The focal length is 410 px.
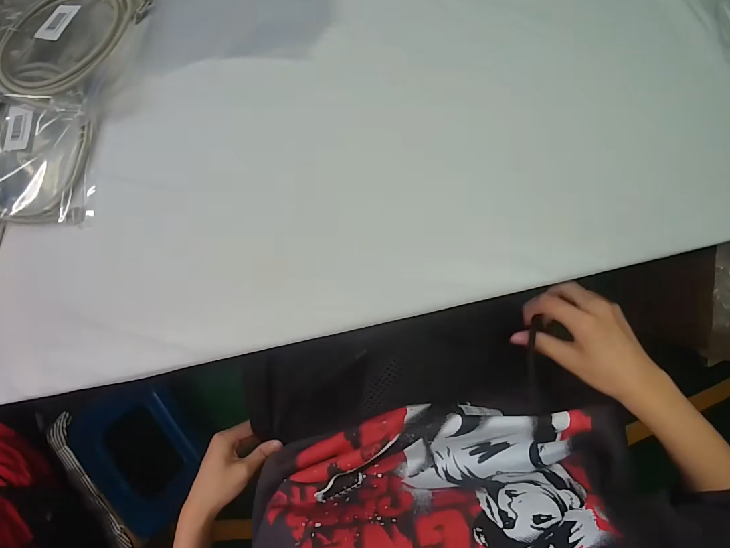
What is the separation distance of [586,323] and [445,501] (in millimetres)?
168

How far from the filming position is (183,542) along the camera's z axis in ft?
1.005

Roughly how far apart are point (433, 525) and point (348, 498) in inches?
3.61

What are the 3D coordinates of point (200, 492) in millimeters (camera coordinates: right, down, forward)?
(-165, 206, 334)

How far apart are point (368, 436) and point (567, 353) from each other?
17.5cm

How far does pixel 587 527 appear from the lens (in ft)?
0.623

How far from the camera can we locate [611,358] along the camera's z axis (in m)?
0.266

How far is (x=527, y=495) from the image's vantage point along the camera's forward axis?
0.228m

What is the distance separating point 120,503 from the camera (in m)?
0.598

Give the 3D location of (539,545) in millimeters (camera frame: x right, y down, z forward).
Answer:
(102, 160, 188)

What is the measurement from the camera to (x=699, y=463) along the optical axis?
217 millimetres

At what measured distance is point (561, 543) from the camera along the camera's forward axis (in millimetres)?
184

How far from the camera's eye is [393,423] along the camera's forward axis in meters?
0.311

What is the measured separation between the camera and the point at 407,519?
0.752ft

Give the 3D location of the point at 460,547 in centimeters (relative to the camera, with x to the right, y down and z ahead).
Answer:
(5.4, 16.2, 20.0)
